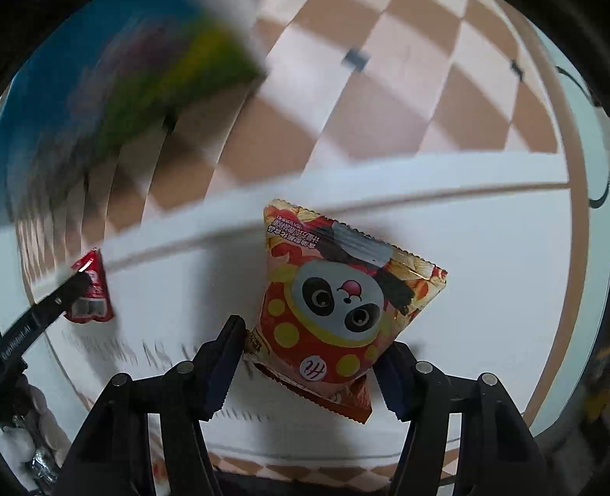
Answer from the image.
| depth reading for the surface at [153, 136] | 14 cm |
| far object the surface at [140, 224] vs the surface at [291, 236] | the surface at [140, 224] |
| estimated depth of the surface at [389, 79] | 11 cm |
